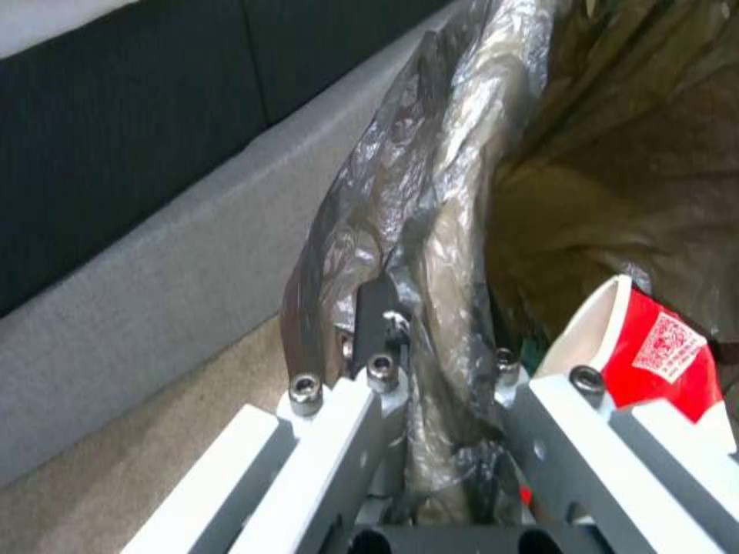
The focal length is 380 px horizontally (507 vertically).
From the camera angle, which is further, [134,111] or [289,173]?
[289,173]

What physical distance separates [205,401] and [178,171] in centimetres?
23.2

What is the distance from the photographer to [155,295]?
0.399 metres

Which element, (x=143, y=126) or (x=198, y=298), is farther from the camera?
(x=198, y=298)

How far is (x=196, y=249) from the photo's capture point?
40.1cm

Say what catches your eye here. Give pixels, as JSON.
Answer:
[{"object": "red-and-white packet", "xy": [655, 345]}]

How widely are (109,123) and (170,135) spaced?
51mm

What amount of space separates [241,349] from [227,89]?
258 millimetres

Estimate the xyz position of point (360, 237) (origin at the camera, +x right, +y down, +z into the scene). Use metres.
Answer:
(-0.003, -0.012, 0.147)

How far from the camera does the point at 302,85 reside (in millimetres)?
436

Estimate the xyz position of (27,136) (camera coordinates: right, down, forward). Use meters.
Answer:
(-0.246, -0.077, 0.266)

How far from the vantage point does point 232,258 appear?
438 mm

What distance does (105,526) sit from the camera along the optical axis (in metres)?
0.419

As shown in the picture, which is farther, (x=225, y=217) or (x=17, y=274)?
(x=225, y=217)

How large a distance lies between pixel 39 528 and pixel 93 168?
0.328 m

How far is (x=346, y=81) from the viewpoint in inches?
18.80

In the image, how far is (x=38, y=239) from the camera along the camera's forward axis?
301 millimetres

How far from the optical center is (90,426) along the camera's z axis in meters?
0.447
